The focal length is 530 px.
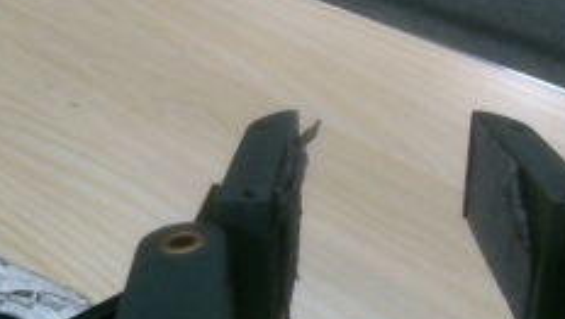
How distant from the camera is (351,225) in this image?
13.28 inches

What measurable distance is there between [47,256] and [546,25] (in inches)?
53.03

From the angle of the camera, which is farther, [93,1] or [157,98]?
[93,1]

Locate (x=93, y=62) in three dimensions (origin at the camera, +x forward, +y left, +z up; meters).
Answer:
(0.454, 0.156, 0.082)

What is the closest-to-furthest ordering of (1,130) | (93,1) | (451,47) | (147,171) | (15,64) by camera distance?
1. (147,171)
2. (1,130)
3. (15,64)
4. (93,1)
5. (451,47)

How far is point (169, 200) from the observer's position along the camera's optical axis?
36.4 centimetres

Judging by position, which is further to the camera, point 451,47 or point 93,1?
point 451,47

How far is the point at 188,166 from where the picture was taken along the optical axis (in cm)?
37.9

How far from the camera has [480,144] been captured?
0.093 metres

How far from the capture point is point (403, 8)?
1464 mm

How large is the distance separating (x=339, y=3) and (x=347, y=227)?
1.315m

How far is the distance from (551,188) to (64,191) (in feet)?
1.181

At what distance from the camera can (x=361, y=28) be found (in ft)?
1.465

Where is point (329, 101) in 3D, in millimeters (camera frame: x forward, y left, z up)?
(401, -37, 45)

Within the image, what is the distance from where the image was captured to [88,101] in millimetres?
428

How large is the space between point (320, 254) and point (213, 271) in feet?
0.882

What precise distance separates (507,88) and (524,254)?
1.145ft

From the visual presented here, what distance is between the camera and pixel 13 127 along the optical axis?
0.418m

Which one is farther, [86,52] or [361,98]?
[86,52]

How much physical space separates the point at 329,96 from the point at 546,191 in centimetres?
33.8

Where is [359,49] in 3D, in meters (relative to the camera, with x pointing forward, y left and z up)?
(0.430, -0.064, 0.091)

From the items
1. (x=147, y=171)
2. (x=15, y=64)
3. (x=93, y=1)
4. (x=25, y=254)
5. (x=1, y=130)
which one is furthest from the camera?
(x=93, y=1)

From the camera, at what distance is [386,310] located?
0.304 metres
